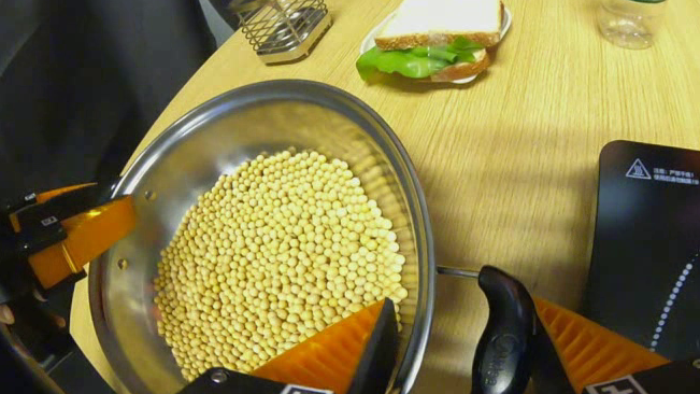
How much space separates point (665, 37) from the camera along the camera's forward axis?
0.696 feet

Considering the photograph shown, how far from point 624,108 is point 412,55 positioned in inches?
7.15

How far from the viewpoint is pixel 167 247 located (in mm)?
263

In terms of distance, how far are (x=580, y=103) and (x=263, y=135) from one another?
23.9 cm

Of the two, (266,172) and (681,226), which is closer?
(681,226)

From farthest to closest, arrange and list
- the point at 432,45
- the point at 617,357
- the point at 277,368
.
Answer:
the point at 432,45, the point at 277,368, the point at 617,357

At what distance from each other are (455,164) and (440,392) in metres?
0.17

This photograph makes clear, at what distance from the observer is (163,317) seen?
0.757ft

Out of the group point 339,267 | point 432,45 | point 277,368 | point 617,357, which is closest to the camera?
point 617,357

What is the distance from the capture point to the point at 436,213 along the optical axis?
8.79 inches

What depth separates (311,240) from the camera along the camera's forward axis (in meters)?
0.22

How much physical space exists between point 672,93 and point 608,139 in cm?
9.3

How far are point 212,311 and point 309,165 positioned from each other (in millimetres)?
133

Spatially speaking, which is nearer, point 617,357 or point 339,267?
point 617,357

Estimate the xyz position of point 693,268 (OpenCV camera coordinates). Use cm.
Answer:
(14.8, 4.1, 9.9)

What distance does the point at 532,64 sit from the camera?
0.847 ft

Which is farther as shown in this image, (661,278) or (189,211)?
(189,211)

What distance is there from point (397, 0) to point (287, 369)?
483 mm

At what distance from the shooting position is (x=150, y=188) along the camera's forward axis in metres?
0.26

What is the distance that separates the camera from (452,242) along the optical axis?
0.21 metres

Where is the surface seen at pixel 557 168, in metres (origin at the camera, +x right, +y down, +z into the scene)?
(0.134, -0.021, 0.202)

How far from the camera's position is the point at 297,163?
245 mm

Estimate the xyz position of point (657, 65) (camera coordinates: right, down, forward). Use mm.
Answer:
(262, -134, 203)
